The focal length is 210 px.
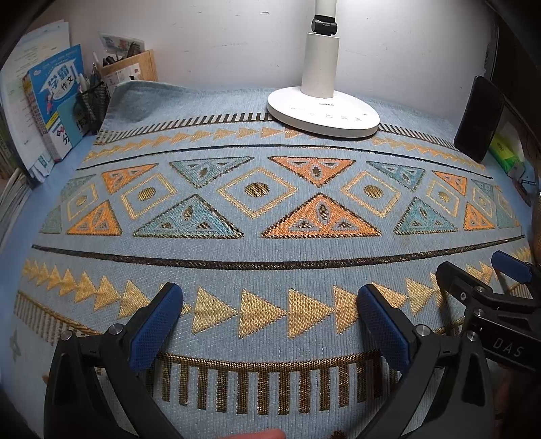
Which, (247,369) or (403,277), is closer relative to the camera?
(247,369)

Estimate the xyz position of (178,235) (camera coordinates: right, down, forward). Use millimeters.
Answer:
(-61, 7, 133)

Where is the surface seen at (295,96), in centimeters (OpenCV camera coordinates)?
(3.8, -17.9, 24.7)

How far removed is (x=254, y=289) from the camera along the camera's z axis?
0.113 m

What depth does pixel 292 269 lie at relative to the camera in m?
0.120

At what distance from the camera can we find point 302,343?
0.309ft

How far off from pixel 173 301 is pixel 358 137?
232 mm

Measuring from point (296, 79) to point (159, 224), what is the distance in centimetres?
31.5

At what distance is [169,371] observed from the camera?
0.081 m

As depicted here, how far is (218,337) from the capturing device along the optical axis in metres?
0.096

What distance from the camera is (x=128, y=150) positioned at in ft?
0.673

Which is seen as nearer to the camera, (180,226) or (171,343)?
(171,343)

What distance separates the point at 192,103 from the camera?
278 mm

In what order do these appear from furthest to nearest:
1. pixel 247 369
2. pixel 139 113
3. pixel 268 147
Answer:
pixel 139 113 > pixel 268 147 > pixel 247 369

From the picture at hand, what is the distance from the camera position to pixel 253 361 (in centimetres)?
8.8

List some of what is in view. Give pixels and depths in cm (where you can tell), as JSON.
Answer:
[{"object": "cardboard box", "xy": [130, 73], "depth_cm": 19.2}, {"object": "blue patterned mat", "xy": [271, 243], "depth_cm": 13.0}, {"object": "mesh pen holder", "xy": [91, 101]}]

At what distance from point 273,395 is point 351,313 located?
62mm

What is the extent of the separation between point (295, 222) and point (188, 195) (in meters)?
0.086
